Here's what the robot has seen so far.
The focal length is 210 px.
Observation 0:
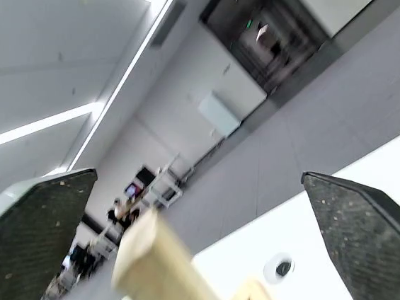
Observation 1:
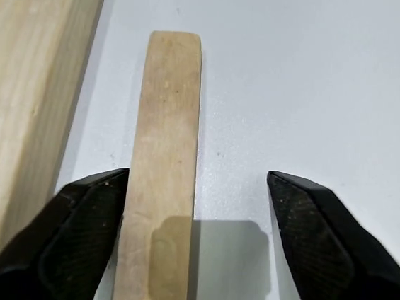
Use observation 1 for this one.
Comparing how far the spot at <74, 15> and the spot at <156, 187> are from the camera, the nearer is the spot at <156, 187>.
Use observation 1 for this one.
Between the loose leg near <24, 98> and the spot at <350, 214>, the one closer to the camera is the spot at <350, 214>.
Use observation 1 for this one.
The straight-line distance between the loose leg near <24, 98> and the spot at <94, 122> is 29 mm.
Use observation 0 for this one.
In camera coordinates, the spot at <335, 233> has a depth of 72 mm.
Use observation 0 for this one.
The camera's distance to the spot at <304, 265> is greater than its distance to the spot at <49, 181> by 221 mm.
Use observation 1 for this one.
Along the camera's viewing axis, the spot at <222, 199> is 102 mm out.
